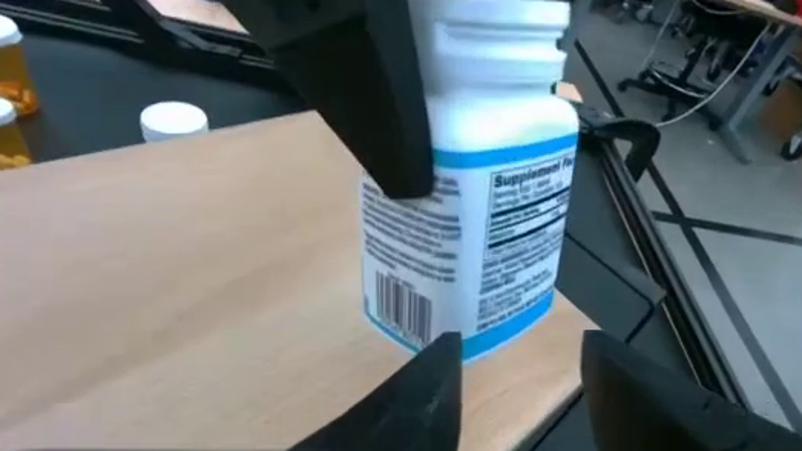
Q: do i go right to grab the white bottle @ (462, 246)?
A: no
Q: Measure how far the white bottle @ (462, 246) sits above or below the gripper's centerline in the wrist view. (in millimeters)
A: Nudge it 23 mm up.
